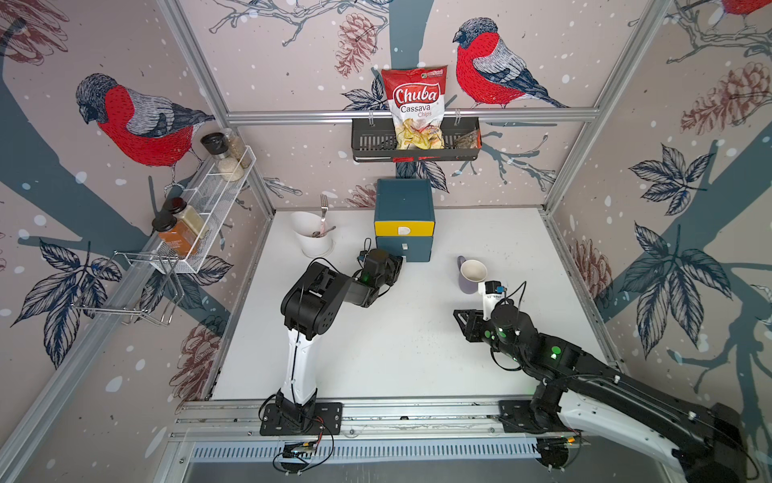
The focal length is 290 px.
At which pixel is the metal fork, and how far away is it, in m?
(325, 202), 1.046 m
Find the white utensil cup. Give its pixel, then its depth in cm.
(320, 244), 102.6 cm
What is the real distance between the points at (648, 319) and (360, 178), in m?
1.022
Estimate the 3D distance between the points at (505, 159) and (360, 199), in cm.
60.4
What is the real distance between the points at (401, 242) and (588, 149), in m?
0.731
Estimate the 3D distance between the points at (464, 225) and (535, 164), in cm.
36.4
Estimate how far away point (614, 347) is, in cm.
91.2
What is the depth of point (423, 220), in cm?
89.3
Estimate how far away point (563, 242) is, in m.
1.170
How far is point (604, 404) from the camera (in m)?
0.508
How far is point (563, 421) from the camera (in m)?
0.619
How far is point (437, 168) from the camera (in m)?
1.159
